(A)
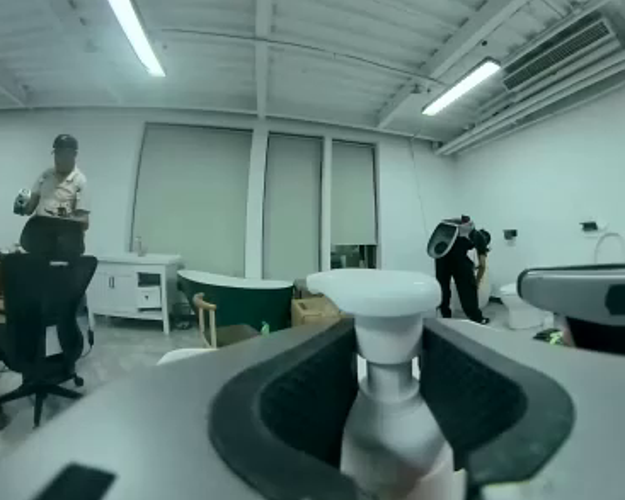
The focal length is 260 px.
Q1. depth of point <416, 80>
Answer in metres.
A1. Depth: 2.33 metres.

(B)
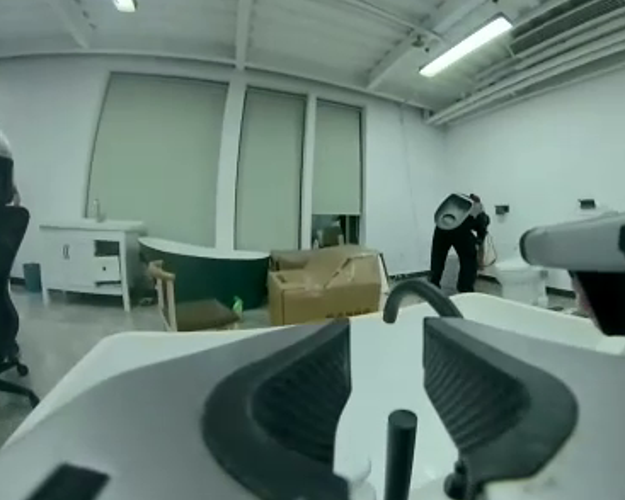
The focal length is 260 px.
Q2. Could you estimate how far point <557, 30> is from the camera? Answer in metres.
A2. Its depth is about 1.10 metres.

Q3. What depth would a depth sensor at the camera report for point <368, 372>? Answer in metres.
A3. Around 0.88 metres.

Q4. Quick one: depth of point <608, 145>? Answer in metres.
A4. About 1.34 metres.

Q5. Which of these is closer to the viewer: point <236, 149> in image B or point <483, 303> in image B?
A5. Point <483, 303> in image B is the nearer one.

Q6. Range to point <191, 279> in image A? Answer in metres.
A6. It's roughly 2.82 metres from the lens.

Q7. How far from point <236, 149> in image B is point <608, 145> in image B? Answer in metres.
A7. Somewhere around 4.32 metres.

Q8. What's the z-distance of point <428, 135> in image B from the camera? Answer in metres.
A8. Its depth is about 3.66 metres.

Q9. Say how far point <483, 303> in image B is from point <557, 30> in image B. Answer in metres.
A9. About 2.73 metres apart.

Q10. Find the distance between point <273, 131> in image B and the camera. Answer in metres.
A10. It's roughly 3.25 metres from the lens.

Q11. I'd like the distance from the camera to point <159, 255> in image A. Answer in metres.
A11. It's 3.25 metres away.

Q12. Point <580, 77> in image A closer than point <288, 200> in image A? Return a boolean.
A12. true

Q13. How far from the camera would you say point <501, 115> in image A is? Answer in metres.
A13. 2.34 metres.

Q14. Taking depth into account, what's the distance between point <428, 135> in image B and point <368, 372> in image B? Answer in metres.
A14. Approximately 4.01 metres.

